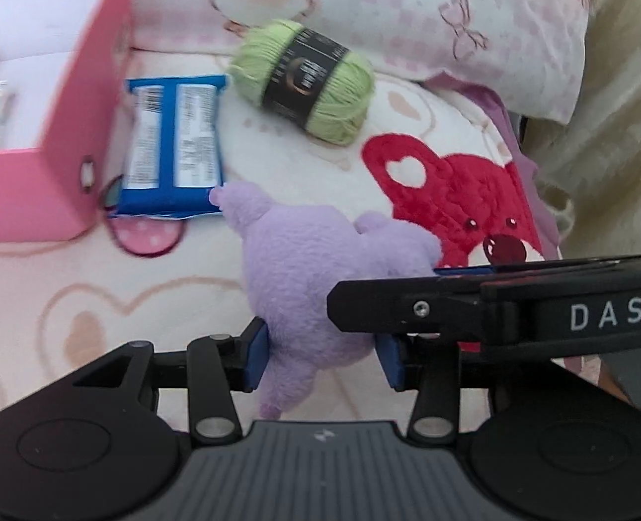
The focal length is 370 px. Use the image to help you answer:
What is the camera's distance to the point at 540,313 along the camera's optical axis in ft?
0.199

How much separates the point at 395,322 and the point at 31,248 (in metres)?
0.247

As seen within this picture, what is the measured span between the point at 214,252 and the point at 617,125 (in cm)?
69.2

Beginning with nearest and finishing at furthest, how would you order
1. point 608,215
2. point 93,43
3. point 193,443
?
point 193,443
point 93,43
point 608,215

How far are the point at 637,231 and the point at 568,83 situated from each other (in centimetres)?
25.6

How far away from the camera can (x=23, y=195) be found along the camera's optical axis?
0.149m

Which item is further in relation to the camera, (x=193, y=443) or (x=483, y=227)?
(x=483, y=227)

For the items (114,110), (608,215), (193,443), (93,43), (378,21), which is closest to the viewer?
(193,443)

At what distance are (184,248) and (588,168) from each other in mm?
713

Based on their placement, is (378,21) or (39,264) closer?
(39,264)

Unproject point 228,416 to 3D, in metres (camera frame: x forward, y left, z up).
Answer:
(0.067, 0.018, -0.031)

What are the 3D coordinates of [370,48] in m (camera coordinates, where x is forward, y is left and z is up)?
(0.328, -0.050, 0.212)

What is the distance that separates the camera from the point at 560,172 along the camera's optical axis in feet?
2.039

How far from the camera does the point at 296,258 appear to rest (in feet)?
0.396

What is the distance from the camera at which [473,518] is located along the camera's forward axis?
0.135ft

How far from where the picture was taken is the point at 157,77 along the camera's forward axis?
9.95 inches

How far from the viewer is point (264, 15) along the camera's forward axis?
282mm

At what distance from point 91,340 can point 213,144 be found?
0.158 meters

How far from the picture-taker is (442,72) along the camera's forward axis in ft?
1.141

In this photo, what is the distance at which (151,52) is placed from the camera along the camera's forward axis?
11.16 inches

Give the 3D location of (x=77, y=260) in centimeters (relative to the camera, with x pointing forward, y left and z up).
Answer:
(21.0, 16.3, -0.2)

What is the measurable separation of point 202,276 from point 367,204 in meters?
0.135
